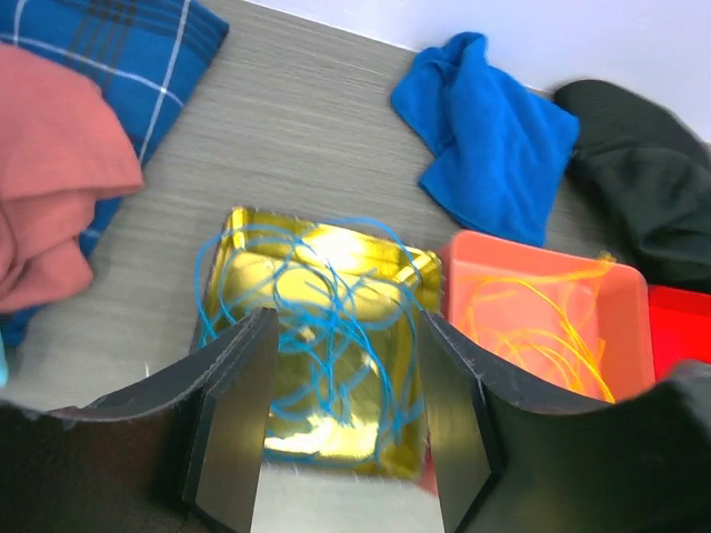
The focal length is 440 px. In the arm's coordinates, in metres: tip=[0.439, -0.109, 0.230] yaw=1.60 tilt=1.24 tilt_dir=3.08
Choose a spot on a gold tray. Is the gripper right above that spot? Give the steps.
Gold tray: at (319, 439)
Spot straight below the gripper: (283, 381)
Gap right in the picture ≈ 0.030 m
Gap up in the picture ≈ -0.042 m
Picture right, in the arm's axes = (cos(yaw), sin(yaw)) = (cos(1.60), sin(1.60)) = (-0.029, 1.000)
Picture up, in the arm's axes = (-sin(yaw), cos(yaw)) = (-1.000, -0.029)
Move = gap right · picture right + gap up · picture up = 0.030 · (-0.029, 1.000) + (-0.042) · (-1.000, -0.029) = (0.041, 0.031) m
Target = tip + move = (0.439, -0.109) + (0.041, 0.031) = (0.480, -0.078) m
Distance to move = √(0.041² + 0.031²) = 0.051 m
Lined up (within 0.02 m)? 0.051 ≥ 0.02, so no
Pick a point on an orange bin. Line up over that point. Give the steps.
Orange bin: at (537, 305)
Spot straight below the gripper: (283, 381)
Gap right in the picture ≈ 0.235 m
Gap up in the picture ≈ 0.073 m
Picture right, in the arm's axes = (cos(yaw), sin(yaw)) = (cos(1.60), sin(1.60)) = (-0.029, 1.000)
Picture up, in the arm's axes = (-sin(yaw), cos(yaw)) = (-1.000, -0.029)
Move = gap right · picture right + gap up · picture up = 0.235 · (-0.029, 1.000) + 0.073 · (-1.000, -0.029) = (-0.080, 0.233) m
Target = tip + move = (0.439, -0.109) + (-0.080, 0.233) = (0.359, 0.124) m
Distance to move = √((-0.080)² + 0.233²) = 0.246 m
Lined up before the move (within 0.02 m)? 0.246 ≥ 0.02, so no
